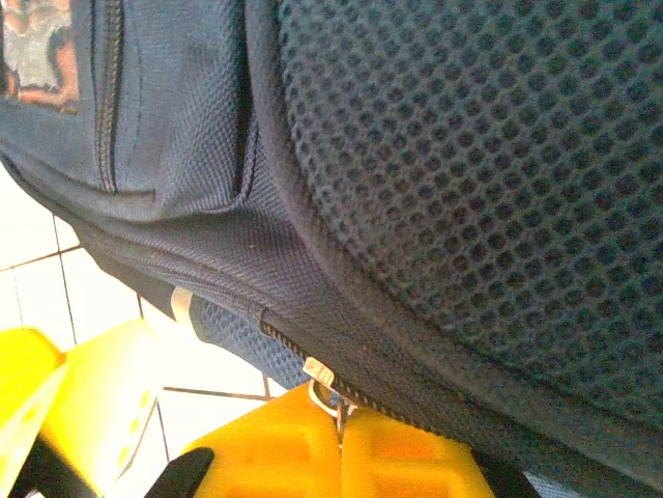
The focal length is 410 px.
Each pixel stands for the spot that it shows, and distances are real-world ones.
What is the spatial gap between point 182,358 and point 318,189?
0.194 m

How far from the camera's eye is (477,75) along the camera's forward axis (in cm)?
6.9

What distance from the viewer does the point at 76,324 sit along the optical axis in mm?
314

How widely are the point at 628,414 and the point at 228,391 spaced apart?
193 mm

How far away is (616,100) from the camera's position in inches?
2.39

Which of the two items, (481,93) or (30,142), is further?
(30,142)

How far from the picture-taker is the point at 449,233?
0.072 m

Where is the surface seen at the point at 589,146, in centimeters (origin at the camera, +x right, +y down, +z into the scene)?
(4.0, -1.6, 6.2)

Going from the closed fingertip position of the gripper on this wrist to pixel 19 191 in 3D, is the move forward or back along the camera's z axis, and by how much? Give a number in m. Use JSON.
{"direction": "forward", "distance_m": 0.252}

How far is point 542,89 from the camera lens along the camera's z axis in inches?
2.55

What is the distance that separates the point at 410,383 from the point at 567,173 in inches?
1.75

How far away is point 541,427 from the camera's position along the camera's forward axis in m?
0.064

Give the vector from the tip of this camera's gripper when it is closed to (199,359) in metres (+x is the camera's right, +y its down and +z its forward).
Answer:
(-0.076, 0.025, 0.137)

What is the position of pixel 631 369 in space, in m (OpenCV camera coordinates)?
(0.046, 0.018, 0.062)

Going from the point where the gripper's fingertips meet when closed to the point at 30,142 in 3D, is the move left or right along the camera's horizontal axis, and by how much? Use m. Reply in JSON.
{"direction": "left", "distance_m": 0.113}

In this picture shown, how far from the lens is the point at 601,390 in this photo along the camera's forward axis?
64mm

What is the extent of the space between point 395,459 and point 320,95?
66 millimetres

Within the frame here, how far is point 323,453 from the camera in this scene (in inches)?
2.43

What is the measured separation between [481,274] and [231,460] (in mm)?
50

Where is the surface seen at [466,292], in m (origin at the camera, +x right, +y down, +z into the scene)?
(0.023, 0.007, 0.071)

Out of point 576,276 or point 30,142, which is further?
point 30,142

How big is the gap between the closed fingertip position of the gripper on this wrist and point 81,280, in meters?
0.279

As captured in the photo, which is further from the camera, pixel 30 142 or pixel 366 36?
pixel 30 142

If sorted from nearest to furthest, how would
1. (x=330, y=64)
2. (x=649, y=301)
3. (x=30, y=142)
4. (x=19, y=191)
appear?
(x=649, y=301)
(x=330, y=64)
(x=30, y=142)
(x=19, y=191)

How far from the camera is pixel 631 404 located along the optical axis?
2.45 inches

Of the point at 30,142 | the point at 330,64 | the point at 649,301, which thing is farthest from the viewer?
the point at 30,142

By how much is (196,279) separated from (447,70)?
2.93 inches
